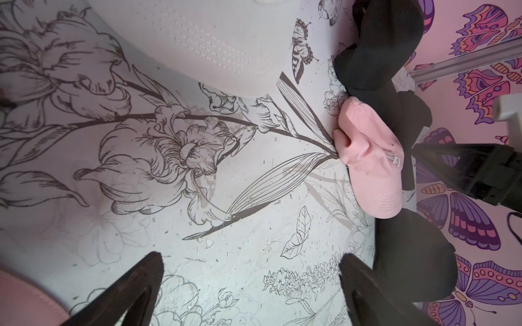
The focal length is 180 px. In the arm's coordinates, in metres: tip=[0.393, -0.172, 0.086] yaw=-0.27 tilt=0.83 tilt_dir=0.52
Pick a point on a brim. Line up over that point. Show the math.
Brim: at (378, 193)
Spot straight below the gripper: (197, 229)
Error right in the image: about 0.291 m
Error up in the image: about 0.015 m
Image right, in the arm's axes = (cos(yaw), sin(yaw)) = (cos(-0.27), sin(-0.27)) = (0.964, -0.267)
Image up, in the arm's axes = (-sin(yaw), cos(yaw)) = (0.267, 0.964)
Move = error right * image right + error up * image up = 0.291 * (0.964, -0.267) + 0.015 * (0.267, 0.964) = (0.285, -0.063) m
New position = tip + move = (0.393, -0.172) + (0.285, -0.063) = (0.678, -0.235) m
Length of the move = sqrt(0.285^2 + (-0.063)^2) = 0.292 m
Lined up before moving (within 0.02 m)? 0.292 >= 0.02, so no
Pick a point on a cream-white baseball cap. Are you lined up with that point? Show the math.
Cream-white baseball cap: at (223, 41)
Spot straight below the gripper: (197, 229)
Error right in the image: about 0.006 m
Error up in the image: about 0.141 m
Image right, in the arm's axes = (cos(yaw), sin(yaw)) = (cos(-0.27), sin(-0.27)) = (0.964, -0.267)
Image up, in the arm's axes = (-sin(yaw), cos(yaw)) = (0.267, 0.964)
Move = error right * image right + error up * image up = 0.006 * (0.964, -0.267) + 0.141 * (0.267, 0.964) = (0.043, 0.134) m
New position = tip + move = (0.393, -0.172) + (0.043, 0.134) = (0.436, -0.038) m
Length of the move = sqrt(0.043^2 + 0.134^2) = 0.141 m
Lined up (within 0.02 m)? 0.141 >= 0.02, so no
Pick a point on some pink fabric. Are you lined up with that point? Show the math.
Pink fabric: at (35, 310)
Spot straight below the gripper: (197, 229)
Error right in the image: about -0.089 m
Error up in the image: about -0.027 m
Image right, in the arm's axes = (cos(yaw), sin(yaw)) = (cos(-0.27), sin(-0.27)) = (0.964, -0.267)
Image up, in the arm's axes = (-sin(yaw), cos(yaw)) = (0.267, 0.964)
Move = error right * image right + error up * image up = -0.089 * (0.964, -0.267) + (-0.027) * (0.267, 0.964) = (-0.093, -0.002) m
New position = tip + move = (0.393, -0.172) + (-0.093, -0.002) = (0.300, -0.174) m
Length of the move = sqrt((-0.093)^2 + (-0.002)^2) = 0.093 m
Lined up (within 0.02 m)? 0.093 >= 0.02, so no
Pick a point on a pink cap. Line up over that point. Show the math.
Pink cap: at (368, 147)
Spot straight below the gripper: (197, 229)
Error right in the image: about 0.242 m
Error up in the image: about 0.082 m
Image right, in the arm's axes = (cos(yaw), sin(yaw)) = (cos(-0.27), sin(-0.27)) = (0.964, -0.267)
Image up, in the arm's axes = (-sin(yaw), cos(yaw)) = (0.267, 0.964)
Move = error right * image right + error up * image up = 0.242 * (0.964, -0.267) + 0.082 * (0.267, 0.964) = (0.255, 0.014) m
New position = tip + move = (0.393, -0.172) + (0.255, 0.014) = (0.648, -0.158) m
Length of the move = sqrt(0.255^2 + 0.014^2) = 0.255 m
Lined up before moving (within 0.02 m)? 0.255 >= 0.02, so no
